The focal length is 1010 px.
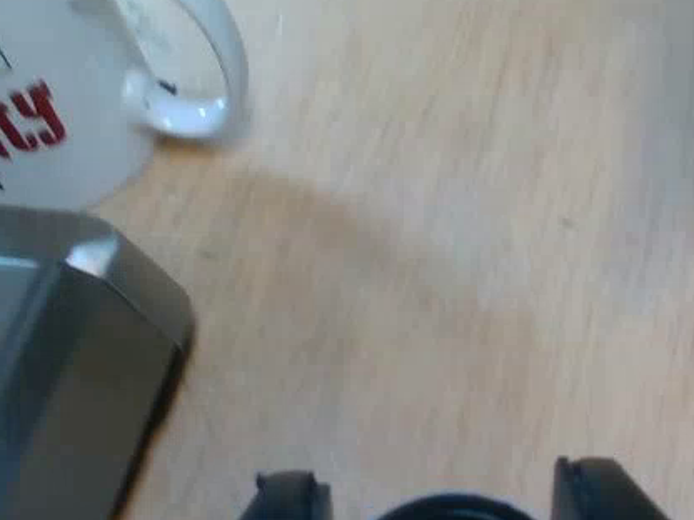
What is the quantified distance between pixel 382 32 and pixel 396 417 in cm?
16.6

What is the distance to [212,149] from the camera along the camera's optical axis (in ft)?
1.217

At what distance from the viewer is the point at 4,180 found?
34.6 centimetres

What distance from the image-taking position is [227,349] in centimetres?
31.7

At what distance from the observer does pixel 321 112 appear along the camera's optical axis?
37.2 centimetres

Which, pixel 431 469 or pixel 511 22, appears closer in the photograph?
pixel 431 469

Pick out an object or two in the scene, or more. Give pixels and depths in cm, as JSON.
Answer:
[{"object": "pale wooden counter", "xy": [566, 195], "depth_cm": 32.6}]

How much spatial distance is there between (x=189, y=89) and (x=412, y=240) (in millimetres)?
118

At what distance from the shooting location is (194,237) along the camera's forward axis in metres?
0.347

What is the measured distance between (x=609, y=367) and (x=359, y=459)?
0.251 feet

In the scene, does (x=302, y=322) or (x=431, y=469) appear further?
(x=302, y=322)

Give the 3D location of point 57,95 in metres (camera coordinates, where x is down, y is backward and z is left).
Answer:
(-0.051, -0.328, 0.090)

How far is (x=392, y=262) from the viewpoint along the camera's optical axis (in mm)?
324

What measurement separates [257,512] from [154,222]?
0.856 ft

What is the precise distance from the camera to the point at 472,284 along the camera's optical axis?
1.027 feet

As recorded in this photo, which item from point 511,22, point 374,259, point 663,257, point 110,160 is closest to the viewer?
point 663,257

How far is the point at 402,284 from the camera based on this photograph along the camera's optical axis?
318 mm

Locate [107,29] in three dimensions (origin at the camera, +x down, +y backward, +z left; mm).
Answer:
(-74, -337, 76)
